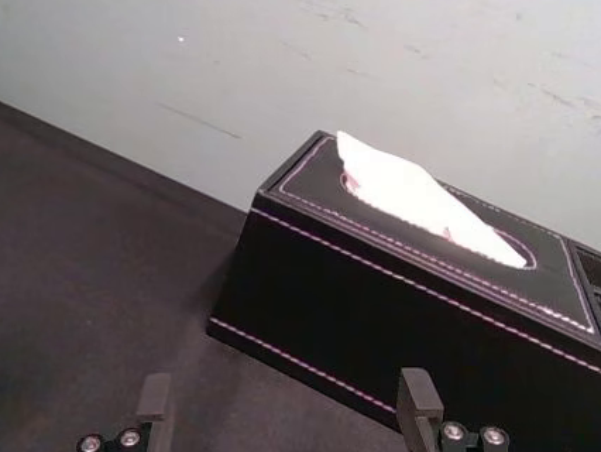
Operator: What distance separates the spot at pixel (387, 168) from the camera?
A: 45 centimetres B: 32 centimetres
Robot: B
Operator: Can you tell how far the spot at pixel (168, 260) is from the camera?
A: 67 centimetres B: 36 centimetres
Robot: B
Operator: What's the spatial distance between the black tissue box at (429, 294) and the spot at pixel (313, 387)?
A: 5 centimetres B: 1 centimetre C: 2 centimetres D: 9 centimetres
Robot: D
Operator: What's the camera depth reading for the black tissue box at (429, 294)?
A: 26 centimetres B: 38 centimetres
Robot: A
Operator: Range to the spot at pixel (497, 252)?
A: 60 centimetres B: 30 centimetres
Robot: B
